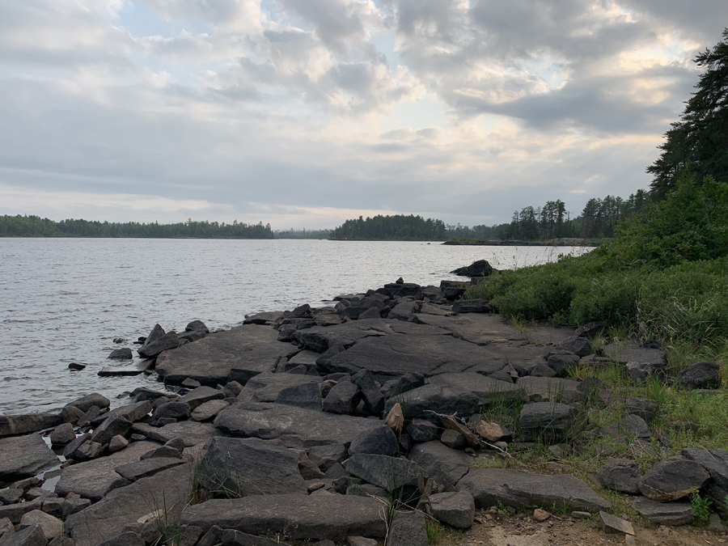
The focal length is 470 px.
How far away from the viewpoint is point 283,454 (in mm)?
4336

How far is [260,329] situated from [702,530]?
1113cm

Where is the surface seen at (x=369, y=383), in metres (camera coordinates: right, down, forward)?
(0.07, 1.43, 6.07)

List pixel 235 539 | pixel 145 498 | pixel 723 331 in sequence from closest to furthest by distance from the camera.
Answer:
pixel 235 539 → pixel 145 498 → pixel 723 331

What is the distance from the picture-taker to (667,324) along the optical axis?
805cm

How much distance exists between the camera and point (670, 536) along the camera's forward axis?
319 cm

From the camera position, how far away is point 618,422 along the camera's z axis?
4785mm

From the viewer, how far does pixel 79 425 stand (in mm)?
7238

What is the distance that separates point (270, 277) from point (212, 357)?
84.7ft

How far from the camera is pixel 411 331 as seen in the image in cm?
1043

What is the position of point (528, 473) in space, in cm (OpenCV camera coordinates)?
(144, 175, 410)

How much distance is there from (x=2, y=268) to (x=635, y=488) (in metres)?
50.6

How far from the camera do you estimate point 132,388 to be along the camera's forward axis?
30.7ft

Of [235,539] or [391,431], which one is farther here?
[391,431]

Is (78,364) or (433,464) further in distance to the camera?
(78,364)

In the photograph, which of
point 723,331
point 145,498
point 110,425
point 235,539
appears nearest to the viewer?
point 235,539

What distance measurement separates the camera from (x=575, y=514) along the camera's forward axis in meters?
3.46

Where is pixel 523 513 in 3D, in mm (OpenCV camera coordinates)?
(1226, 1843, 3604)

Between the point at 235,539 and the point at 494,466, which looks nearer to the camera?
the point at 235,539

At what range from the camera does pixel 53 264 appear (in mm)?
47469

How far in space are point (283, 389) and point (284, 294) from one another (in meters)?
19.3

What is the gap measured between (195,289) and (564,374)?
23.7 metres

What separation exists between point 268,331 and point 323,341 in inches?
147
